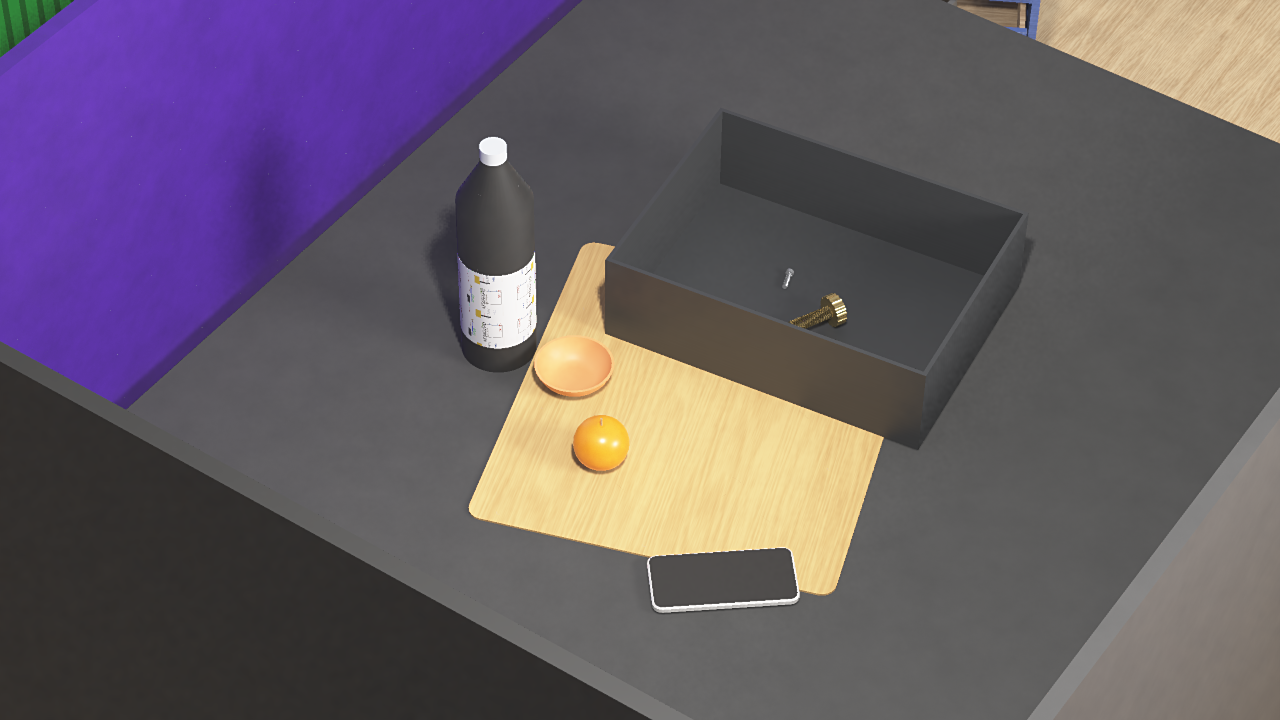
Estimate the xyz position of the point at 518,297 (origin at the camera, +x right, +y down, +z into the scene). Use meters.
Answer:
(-0.138, -0.071, 3.570)

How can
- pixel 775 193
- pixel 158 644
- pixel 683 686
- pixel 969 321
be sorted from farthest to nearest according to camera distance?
pixel 775 193 → pixel 969 321 → pixel 683 686 → pixel 158 644

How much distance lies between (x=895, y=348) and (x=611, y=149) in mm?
485

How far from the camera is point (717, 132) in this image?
12.453 ft

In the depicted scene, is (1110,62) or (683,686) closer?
(683,686)

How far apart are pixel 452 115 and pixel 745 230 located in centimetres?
44.7

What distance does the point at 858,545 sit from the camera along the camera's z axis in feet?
11.367

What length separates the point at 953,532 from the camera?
136.99 inches

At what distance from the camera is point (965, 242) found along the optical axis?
373.7 centimetres

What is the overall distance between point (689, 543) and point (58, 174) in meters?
0.790

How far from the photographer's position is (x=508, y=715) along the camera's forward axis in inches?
110.12

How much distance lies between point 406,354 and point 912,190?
628 millimetres

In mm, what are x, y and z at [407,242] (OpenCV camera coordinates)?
(-281, -142, 3798)

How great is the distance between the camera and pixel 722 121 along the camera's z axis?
12.458ft

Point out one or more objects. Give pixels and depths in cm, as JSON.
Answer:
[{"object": "bowl", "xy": [574, 365], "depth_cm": 364.6}, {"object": "bolt", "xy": [825, 313], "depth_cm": 367.6}]

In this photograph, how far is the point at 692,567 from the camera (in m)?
3.425

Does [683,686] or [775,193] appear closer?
[683,686]

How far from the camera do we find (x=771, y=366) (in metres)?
3.587
